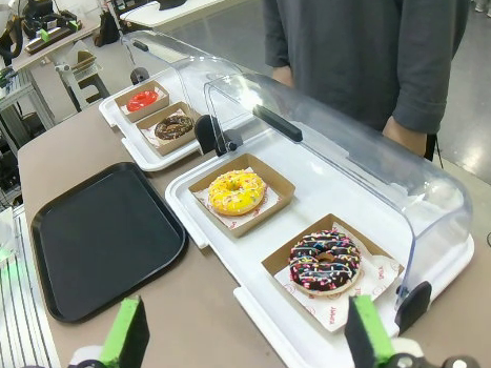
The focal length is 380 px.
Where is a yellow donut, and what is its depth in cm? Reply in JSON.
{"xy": [237, 190], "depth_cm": 60.5}
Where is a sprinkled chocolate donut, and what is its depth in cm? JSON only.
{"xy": [326, 258], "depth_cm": 45.9}
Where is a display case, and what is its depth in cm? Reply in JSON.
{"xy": [416, 213], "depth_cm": 31.9}
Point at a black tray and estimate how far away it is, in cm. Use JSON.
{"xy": [108, 232], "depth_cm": 65.4}
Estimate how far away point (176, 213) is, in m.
0.616
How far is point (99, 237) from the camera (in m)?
0.654
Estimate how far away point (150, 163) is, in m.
0.771
